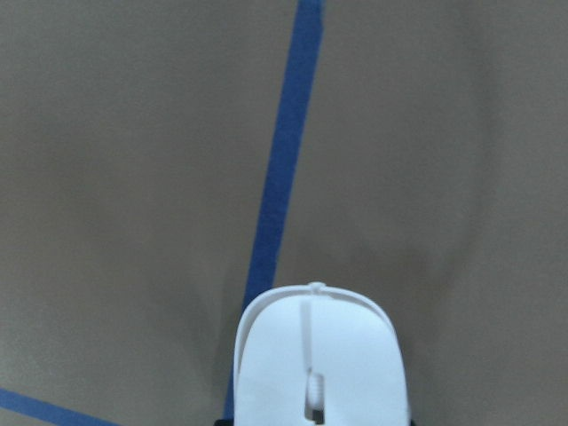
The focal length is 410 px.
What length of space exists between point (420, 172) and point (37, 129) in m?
0.147

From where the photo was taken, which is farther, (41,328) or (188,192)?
(41,328)

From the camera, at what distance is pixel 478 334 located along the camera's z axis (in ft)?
0.482

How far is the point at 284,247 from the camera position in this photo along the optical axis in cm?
15.4

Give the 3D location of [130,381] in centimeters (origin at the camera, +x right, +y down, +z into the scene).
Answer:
(-6.6, 7.2, 17.7)

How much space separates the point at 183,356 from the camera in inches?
6.70

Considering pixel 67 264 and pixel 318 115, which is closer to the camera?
pixel 318 115

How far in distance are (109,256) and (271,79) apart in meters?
0.096

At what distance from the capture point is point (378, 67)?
136 mm

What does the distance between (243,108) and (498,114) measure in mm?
85

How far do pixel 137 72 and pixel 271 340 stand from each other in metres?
0.108

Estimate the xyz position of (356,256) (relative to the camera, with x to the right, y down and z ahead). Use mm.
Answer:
(26, 15, 150)

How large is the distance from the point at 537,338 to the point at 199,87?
14.9cm

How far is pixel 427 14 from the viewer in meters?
0.131

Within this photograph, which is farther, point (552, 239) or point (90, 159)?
point (90, 159)

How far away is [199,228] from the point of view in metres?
0.159

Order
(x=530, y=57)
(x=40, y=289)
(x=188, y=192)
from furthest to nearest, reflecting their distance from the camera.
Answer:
(x=40, y=289)
(x=188, y=192)
(x=530, y=57)

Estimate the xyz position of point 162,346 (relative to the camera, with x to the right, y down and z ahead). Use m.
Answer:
(-0.050, 0.055, 0.171)

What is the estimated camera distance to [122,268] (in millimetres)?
168

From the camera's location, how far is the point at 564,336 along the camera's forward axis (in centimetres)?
14.2

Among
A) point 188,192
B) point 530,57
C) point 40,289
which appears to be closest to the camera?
point 530,57

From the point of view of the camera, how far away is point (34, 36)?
0.512 ft

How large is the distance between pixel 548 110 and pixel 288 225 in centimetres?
9.3
